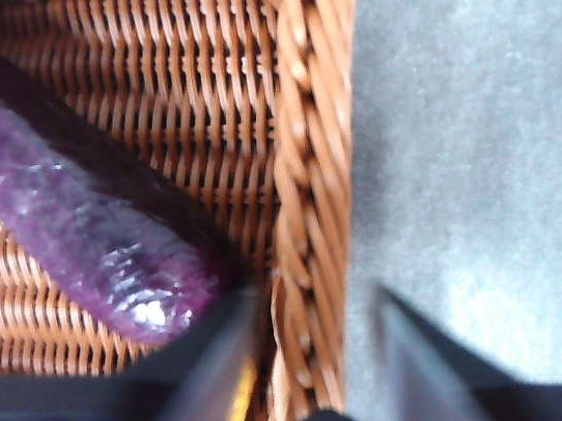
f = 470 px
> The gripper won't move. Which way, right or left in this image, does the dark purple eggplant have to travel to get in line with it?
Right.
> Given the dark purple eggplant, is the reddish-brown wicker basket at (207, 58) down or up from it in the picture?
Up.
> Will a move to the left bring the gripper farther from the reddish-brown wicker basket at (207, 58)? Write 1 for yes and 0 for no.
0
